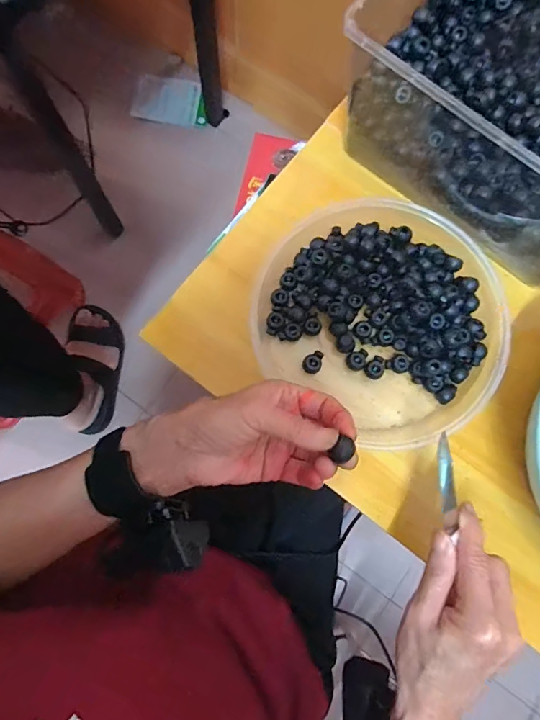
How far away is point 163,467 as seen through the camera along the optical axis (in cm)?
28.8

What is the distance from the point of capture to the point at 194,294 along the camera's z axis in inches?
17.22

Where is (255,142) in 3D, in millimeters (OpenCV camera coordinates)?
(-26, -399, 829)

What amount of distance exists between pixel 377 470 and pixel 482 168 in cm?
28.1

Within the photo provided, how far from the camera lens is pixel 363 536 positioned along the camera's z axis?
0.870 m

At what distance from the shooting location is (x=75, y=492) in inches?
11.59

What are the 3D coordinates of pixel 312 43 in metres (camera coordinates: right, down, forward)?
(0.089, -0.672, 0.959)

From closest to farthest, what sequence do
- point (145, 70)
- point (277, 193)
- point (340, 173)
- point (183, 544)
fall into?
point (183, 544)
point (277, 193)
point (340, 173)
point (145, 70)

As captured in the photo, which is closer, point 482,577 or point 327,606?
point 482,577

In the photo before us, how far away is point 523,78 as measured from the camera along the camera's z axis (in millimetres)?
407

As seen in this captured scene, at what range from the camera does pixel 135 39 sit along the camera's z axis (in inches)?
37.23

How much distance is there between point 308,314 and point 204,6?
702mm

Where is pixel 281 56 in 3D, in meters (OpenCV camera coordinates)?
(0.024, -0.653, 0.971)

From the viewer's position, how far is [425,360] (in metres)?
0.409

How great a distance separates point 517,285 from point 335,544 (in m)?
0.335

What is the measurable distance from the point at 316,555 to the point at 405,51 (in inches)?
19.91

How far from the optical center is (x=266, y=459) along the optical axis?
0.312 m

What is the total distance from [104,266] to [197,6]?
545mm

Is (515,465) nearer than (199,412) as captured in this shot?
No

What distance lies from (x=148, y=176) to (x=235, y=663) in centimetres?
101.3

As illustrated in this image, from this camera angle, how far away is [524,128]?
409 mm

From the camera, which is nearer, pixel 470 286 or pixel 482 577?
pixel 482 577

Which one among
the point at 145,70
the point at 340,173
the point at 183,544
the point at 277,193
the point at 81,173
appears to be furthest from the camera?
the point at 145,70
